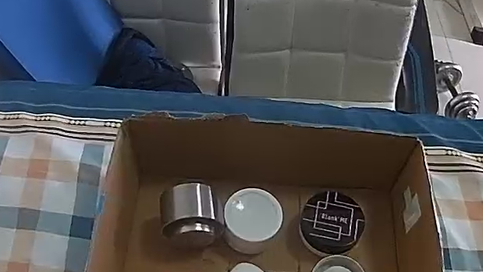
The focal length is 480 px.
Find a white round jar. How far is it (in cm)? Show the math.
Position in the image: (254, 219)
Edges: (227, 242), (272, 195)
Size in the image = sqrt((272 - 227)^2 + (242 - 195)^2) = 65 px
Actual size: about 7.5 cm
Depth = focal length * actual size / size in the image = 480 * 7.5 / 65 = 55.4 cm
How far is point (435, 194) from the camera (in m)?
0.591
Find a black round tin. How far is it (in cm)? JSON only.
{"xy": [332, 221], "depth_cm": 53.3}
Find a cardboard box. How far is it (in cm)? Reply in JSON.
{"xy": [417, 178], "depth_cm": 50.3}
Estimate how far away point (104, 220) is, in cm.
46.5
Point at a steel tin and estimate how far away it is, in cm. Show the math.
Position in the image: (190, 213)
Edges: (187, 183), (193, 248)
Size in the image = sqrt((193 - 187)^2 + (248 - 183)^2) = 65 px
Actual size: about 7.4 cm
Depth = focal length * actual size / size in the image = 480 * 7.4 / 65 = 54.6 cm
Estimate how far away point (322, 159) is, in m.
0.554
